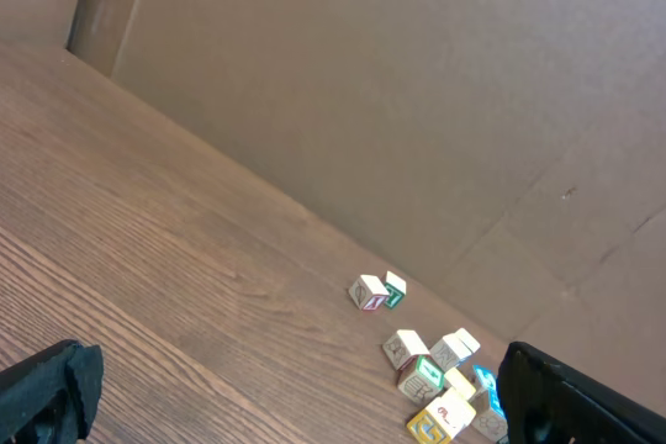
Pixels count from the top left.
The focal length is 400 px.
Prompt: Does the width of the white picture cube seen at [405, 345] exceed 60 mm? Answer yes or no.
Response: No.

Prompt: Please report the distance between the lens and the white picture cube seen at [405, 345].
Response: I'd estimate 41.2 cm.

